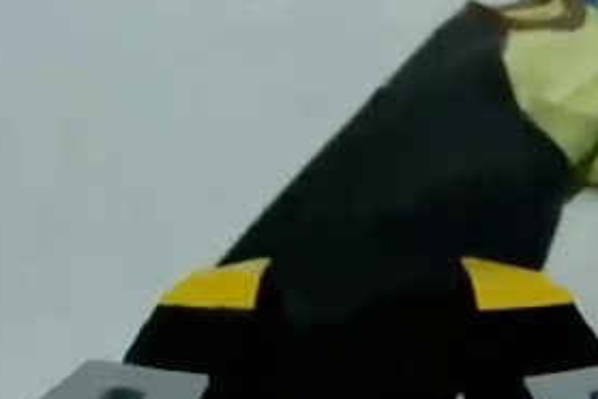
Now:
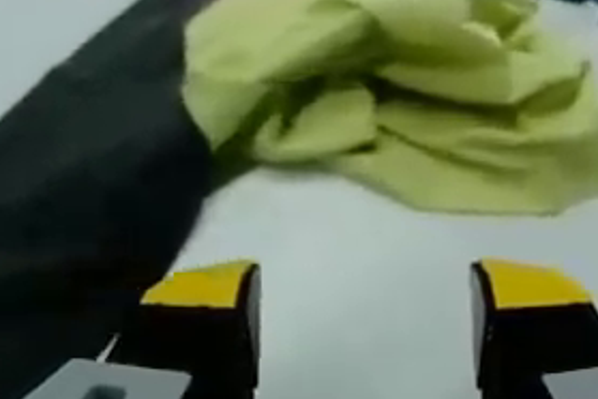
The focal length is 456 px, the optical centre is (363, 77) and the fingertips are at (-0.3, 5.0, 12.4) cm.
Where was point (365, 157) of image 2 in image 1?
out of view
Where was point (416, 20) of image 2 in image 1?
out of view
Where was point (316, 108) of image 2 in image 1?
out of view
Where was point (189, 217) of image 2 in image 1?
[549, 228]
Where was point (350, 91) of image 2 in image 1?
out of view
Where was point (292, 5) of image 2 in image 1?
[584, 51]
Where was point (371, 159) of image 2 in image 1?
out of view
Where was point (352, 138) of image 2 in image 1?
out of view
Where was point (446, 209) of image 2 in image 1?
out of view
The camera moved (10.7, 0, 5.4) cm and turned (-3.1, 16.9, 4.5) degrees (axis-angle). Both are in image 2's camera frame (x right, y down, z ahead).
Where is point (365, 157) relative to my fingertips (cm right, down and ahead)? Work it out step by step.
Match in image 1: out of view, so can't triangulate
Depth by eye ≈ 21.5 cm
Right of the camera = (x - centre x) × depth / focal length = (365 - 363) × 21.5 / 456 = 0.1 cm
Down from the camera = (y - centre y) × depth / focal length = (157 - 77) × 21.5 / 456 = 3.8 cm
From the fingertips = (right, down, depth) - fingertips = (0.1, 3.8, 21.5) - (-0.3, 5.0, 12.4) = (0.4, -1.2, 9.1) cm
Between the fingers? no
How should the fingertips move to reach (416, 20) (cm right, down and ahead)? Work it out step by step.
Match in image 1: out of view, so can't triangulate
Depth by eye ≈ 21.9 cm
Right of the camera = (x - centre x) × depth / focal length = (416 - 363) × 21.9 / 456 = 2.5 cm
Down from the camera = (y - centre y) × depth / focal length = (20 - 77) × 21.9 / 456 = -2.7 cm
From the fingertips = (right, down, depth) - fingertips = (2.5, -2.7, 21.9) - (-0.3, 5.0, 12.4) = (2.8, -7.7, 9.5) cm
Between the fingers? no
